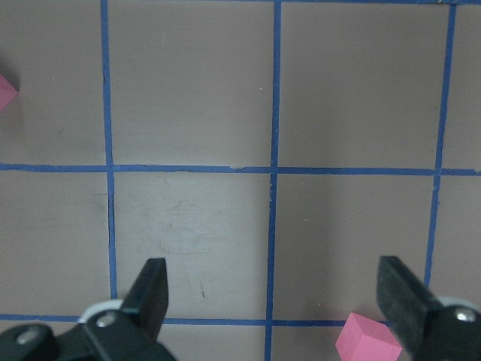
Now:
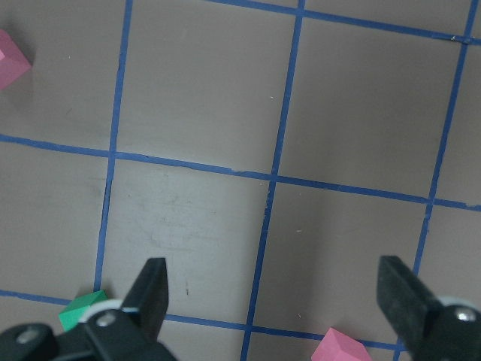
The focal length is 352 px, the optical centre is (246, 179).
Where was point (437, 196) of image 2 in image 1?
[443, 166]
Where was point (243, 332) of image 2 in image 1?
[264, 327]
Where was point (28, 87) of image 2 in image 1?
[18, 113]
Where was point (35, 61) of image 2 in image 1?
[21, 86]
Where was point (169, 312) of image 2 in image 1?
[187, 316]
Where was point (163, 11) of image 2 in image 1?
[139, 17]
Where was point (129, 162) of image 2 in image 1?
[128, 173]
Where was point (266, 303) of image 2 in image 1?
[283, 296]
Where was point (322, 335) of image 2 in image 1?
[343, 321]
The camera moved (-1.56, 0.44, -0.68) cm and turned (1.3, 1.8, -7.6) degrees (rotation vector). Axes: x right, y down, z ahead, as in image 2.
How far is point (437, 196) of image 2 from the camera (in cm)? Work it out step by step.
Match in image 1: (443, 166)
Lens distortion: small
With the camera's turn undone = (443, 166) rotated by (-1.3, -1.8, 7.6) degrees = (428, 199)
Parallax in x = 428 - 437 = -9 px, too small to triangulate
Depth ≈ 52.2 cm
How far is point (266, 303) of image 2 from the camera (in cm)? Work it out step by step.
Match in image 1: (283, 296)
Lens distortion: small
With the camera's turn undone = (283, 296) rotated by (-1.3, -1.8, 7.6) degrees = (256, 308)
Parallax in x = 256 - 266 = -10 px
Pixels from centre = 256 - 246 = 10 px
Depth = (focal length * move right - pixels from centre * move ahead) / parallax = (352 * (-1.56) - 10 * (-0.68)) / (-10) = (-549.12 - (-6.8)) / (-10) = -542.32 / (-10) = 54.2 cm
